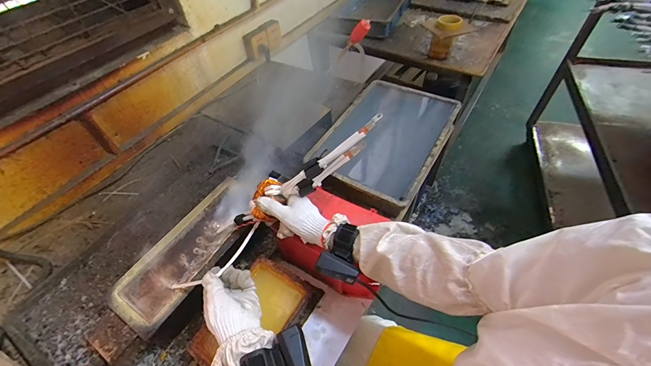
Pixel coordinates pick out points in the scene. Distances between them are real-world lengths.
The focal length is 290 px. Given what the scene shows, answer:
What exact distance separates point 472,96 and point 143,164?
2.449 meters

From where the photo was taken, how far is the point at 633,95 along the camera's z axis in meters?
1.463

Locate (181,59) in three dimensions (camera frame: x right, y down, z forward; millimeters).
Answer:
(-478, -411, 968)

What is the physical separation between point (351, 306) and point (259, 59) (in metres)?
1.037

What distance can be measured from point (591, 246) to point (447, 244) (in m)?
0.154

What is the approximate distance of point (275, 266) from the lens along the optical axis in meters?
0.583

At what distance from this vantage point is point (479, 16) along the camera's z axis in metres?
1.563

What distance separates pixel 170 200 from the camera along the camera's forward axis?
79.4 centimetres

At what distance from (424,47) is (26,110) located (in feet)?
4.805

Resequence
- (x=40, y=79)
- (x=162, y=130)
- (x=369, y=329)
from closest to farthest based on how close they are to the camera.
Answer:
(x=369, y=329) → (x=40, y=79) → (x=162, y=130)

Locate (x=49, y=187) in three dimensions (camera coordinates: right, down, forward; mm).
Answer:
(-756, 12, 799)

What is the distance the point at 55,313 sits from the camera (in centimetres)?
61.9

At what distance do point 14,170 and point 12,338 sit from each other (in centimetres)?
39.5

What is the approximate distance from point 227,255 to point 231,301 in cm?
16.0

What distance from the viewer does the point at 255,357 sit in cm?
37.3

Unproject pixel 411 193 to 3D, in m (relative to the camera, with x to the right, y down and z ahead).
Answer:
(0.205, 0.024, 0.696)

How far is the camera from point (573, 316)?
0.230 m

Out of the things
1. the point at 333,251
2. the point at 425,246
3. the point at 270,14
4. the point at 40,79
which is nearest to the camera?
the point at 425,246

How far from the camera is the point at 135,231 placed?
2.392 ft

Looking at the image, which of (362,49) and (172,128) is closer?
(172,128)

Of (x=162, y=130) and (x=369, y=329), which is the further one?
(x=162, y=130)

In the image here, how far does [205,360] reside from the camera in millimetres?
488

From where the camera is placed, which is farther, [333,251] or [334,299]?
[334,299]
